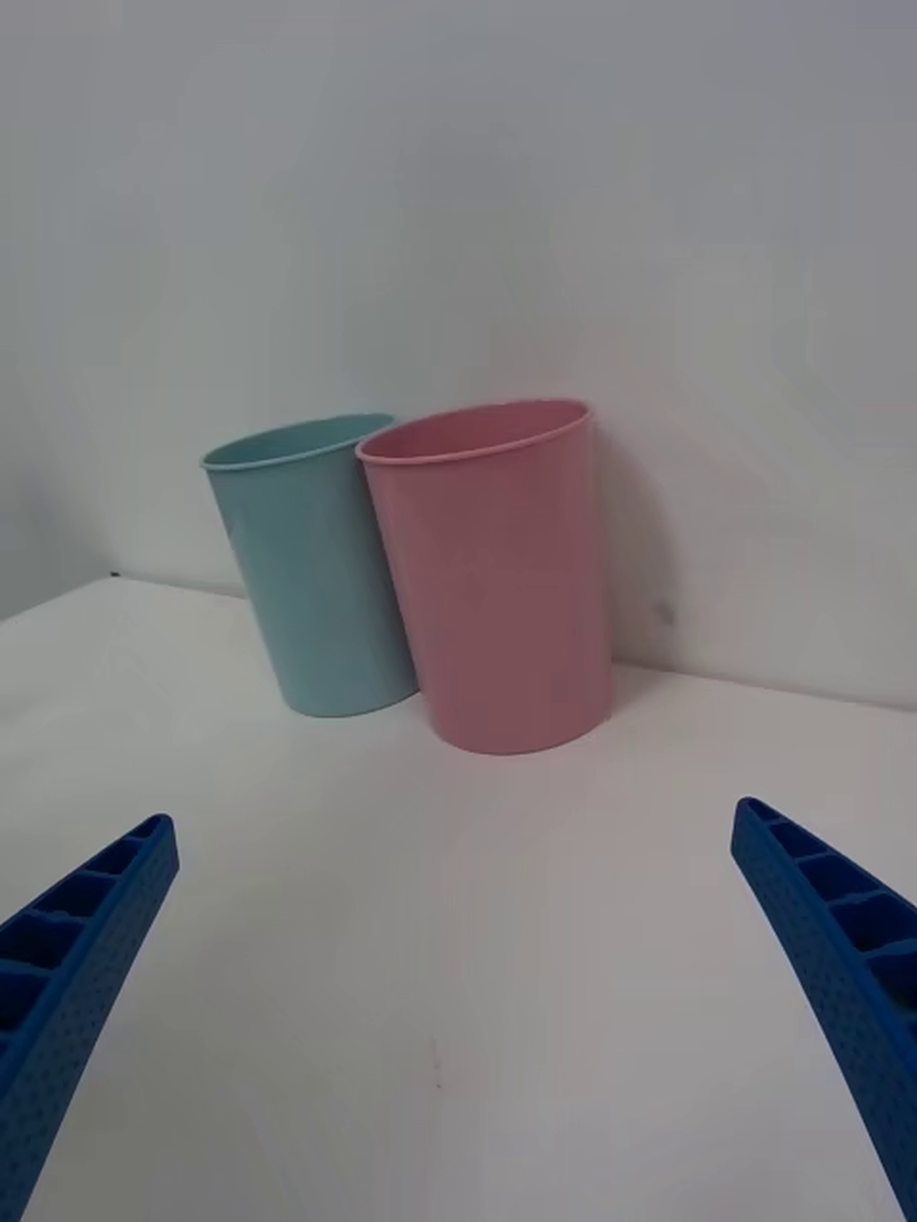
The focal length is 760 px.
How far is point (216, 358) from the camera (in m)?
0.784
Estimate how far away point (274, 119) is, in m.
0.610
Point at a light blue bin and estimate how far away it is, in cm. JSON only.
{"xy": [304, 531], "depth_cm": 55.9}
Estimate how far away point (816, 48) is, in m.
0.390
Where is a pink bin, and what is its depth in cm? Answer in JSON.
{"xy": [495, 548], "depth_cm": 47.9}
